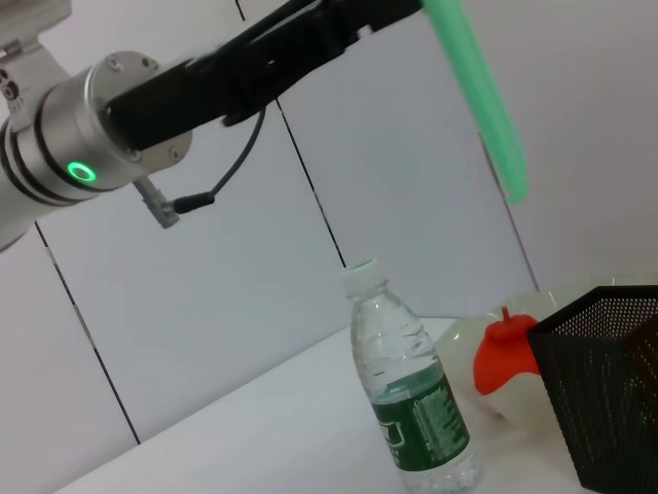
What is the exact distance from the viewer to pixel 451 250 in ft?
2.627

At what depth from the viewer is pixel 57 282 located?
0.853 meters

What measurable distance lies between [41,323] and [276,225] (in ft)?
1.189

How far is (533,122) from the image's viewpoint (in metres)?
0.614

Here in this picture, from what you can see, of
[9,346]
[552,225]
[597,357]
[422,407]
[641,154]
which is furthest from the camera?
[9,346]

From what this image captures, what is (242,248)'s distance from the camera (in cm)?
97.0

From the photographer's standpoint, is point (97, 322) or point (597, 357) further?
point (97, 322)

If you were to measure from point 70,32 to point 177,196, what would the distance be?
0.266 metres

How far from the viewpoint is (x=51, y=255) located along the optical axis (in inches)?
33.50

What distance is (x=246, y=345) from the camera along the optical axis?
3.162 ft

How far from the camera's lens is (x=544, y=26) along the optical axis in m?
0.563

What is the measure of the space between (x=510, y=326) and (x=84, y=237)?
1.996ft

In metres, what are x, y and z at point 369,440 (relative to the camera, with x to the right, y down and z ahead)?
(0.032, 0.182, 0.590)

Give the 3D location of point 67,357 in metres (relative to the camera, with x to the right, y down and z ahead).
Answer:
(-0.365, 0.149, 0.855)

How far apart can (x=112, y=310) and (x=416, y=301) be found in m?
0.435

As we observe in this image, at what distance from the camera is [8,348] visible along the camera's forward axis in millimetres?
825

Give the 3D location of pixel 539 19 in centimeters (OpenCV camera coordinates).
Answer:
(18.2, -20.6, 56.5)

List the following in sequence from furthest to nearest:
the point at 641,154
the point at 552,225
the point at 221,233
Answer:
the point at 221,233 > the point at 552,225 > the point at 641,154

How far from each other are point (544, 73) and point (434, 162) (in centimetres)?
20.0

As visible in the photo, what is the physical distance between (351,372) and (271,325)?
0.219 meters

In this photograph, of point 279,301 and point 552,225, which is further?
point 279,301

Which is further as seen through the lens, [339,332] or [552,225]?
[339,332]

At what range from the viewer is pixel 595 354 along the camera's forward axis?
342mm
